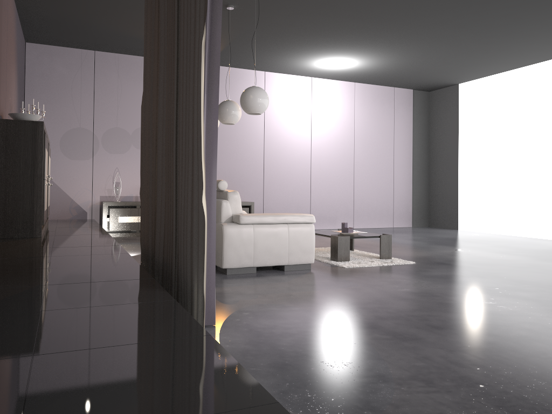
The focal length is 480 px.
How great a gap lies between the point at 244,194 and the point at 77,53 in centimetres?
364

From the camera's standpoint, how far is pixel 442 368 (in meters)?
2.05

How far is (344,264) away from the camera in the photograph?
4.92m

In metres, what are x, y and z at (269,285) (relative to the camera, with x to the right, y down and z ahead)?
(-0.05, 0.81, 3.79)

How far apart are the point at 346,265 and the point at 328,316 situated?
1951 millimetres

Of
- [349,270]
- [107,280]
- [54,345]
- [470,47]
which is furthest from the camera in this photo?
[470,47]

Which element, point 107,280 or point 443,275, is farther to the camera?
point 443,275

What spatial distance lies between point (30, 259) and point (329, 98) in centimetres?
735

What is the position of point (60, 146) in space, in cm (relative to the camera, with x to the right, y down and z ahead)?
(-340, -59, 754)

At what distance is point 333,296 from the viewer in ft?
11.3

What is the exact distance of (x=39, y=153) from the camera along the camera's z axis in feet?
14.5

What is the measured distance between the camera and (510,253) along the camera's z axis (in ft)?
19.7

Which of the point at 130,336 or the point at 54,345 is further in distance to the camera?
the point at 130,336

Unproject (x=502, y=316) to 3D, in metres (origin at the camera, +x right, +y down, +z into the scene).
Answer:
(1.39, 0.82, 2.94)

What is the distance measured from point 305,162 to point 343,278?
530 cm

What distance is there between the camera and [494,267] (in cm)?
490

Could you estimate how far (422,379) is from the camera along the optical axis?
1.93 meters

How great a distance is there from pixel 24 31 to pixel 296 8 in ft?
13.1

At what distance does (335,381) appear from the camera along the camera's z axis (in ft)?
6.23

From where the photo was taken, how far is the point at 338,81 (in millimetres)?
9634

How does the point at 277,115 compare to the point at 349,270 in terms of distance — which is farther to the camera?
the point at 277,115

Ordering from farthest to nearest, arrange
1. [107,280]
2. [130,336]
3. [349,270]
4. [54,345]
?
[349,270] > [107,280] > [130,336] > [54,345]

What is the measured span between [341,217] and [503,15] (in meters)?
4.82
